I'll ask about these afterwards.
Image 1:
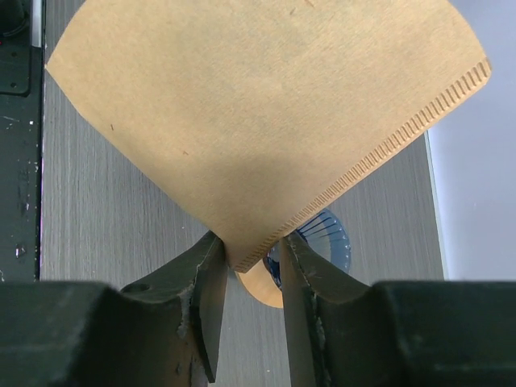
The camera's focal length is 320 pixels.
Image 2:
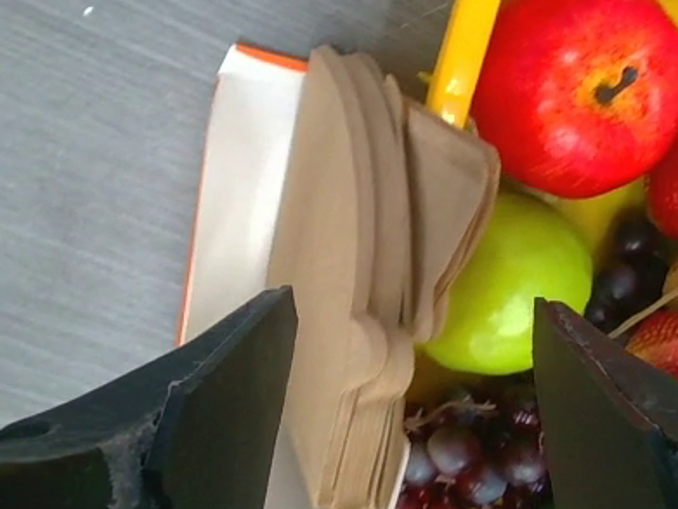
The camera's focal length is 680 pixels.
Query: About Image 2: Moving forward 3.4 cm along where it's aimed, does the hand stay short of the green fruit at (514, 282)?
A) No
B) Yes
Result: B)
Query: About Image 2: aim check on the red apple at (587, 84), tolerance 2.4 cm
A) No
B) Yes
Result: A)
